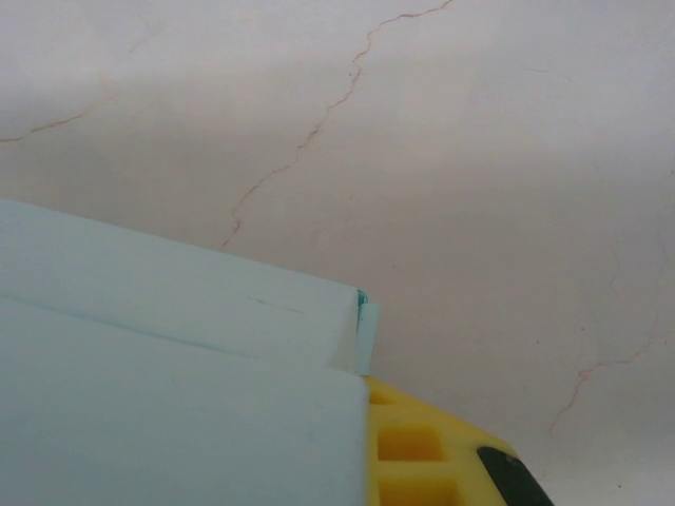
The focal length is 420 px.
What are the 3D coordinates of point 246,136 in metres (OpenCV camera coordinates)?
(-0.045, -0.059, 0.211)

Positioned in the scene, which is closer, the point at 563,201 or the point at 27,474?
the point at 27,474

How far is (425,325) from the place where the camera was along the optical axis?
178 millimetres

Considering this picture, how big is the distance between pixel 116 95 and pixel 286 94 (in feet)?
0.298

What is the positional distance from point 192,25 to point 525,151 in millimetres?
198

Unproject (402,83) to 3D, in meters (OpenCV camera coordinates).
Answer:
(0.036, -0.092, 0.223)

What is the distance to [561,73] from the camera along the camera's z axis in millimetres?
227

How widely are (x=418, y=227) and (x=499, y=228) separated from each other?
38 mm

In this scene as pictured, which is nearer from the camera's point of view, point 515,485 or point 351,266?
point 515,485

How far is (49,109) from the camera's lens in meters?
0.216

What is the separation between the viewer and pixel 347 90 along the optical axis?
0.727ft

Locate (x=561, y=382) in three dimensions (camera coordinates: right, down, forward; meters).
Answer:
(0.094, 0.053, 0.170)

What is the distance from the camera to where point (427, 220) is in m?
0.195

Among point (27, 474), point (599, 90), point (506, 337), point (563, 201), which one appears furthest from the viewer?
point (599, 90)

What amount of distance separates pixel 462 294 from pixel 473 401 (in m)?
0.045

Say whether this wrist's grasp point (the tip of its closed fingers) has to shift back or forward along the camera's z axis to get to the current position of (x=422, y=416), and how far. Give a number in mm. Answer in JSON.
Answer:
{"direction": "back", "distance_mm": 21}

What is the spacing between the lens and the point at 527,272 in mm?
187

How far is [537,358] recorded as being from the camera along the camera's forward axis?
0.569 ft

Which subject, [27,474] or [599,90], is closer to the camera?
[27,474]

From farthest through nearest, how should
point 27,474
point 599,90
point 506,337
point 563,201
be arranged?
point 599,90
point 563,201
point 506,337
point 27,474

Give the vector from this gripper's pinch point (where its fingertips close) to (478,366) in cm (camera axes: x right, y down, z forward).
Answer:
(5.8, 1.4, 7.8)

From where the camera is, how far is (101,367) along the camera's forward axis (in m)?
0.063

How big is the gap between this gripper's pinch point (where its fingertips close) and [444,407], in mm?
89

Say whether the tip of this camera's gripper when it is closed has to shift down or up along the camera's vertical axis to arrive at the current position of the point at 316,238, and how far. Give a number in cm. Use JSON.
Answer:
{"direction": "up", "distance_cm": 4.0}

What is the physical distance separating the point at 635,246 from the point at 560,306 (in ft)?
0.164

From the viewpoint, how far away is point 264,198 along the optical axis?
19.9 centimetres

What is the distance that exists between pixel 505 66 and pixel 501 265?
118mm
